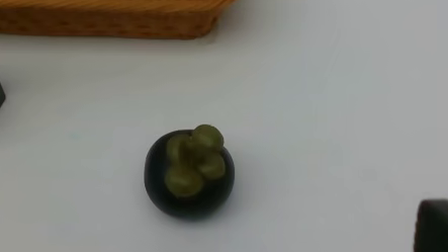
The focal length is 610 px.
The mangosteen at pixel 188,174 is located 285 millimetres from the end effector's fingertips.
